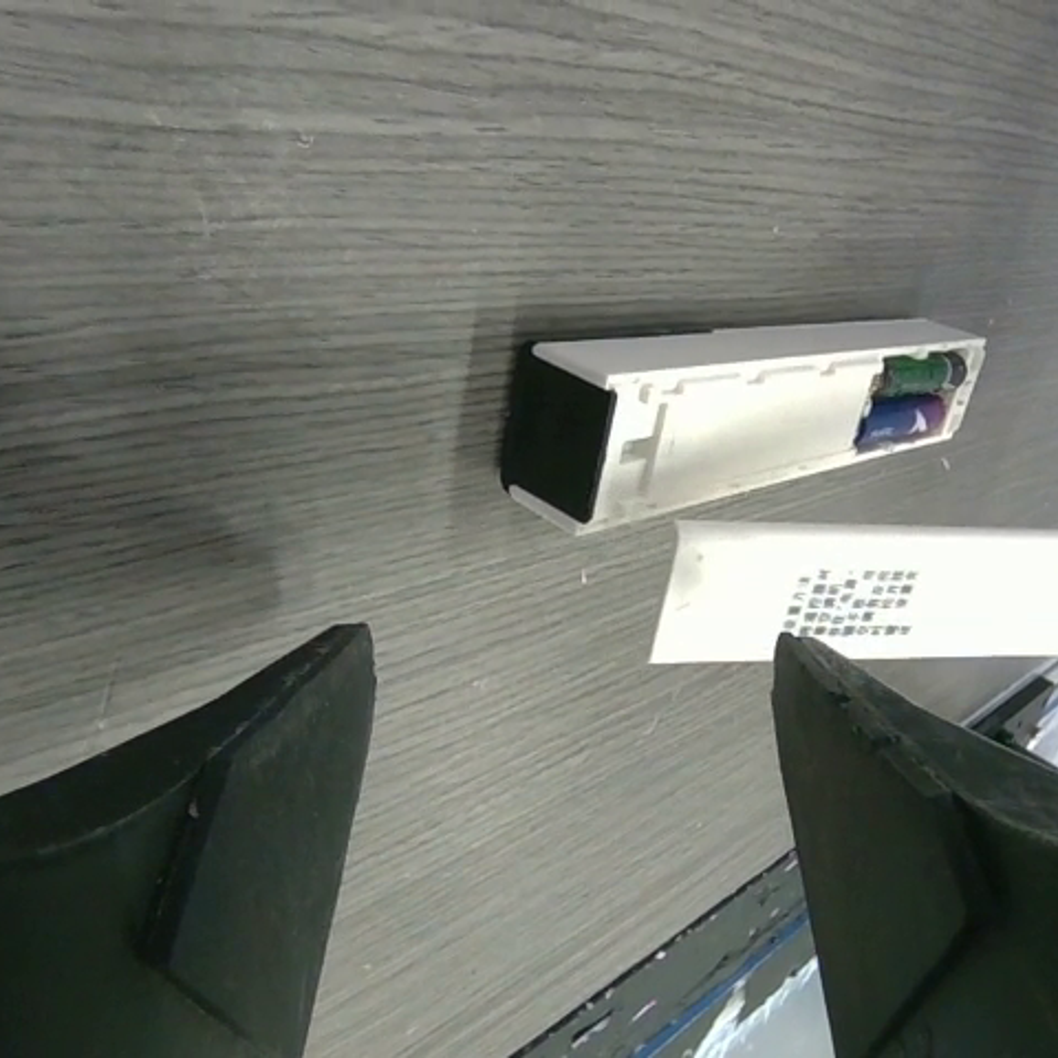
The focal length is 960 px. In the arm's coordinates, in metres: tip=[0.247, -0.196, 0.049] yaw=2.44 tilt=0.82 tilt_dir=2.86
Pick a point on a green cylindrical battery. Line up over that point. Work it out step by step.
Green cylindrical battery: at (933, 373)
Going straight down, the gripper lands at: (421, 553)
Offset right in the image: about 0.140 m
Offset up in the image: about 0.000 m
Image right, in the arm's axes = (cos(yaw), sin(yaw)) = (cos(2.44), sin(2.44)) = (-0.764, 0.645)
Image up, in the arm's axes = (-sin(yaw), cos(yaw)) = (-0.645, -0.764)
Move = offset right * image right + offset up * image up = 0.140 * (-0.764, 0.645) + 0.000 * (-0.645, -0.764) = (-0.107, 0.090) m
New position = tip + move = (0.247, -0.196) + (-0.107, 0.090) = (0.140, -0.106) m
Distance to move = sqrt((-0.107)^2 + 0.090^2) = 0.140 m
Lined up to begin with (within 0.02 m)? 0.140 >= 0.02, so no
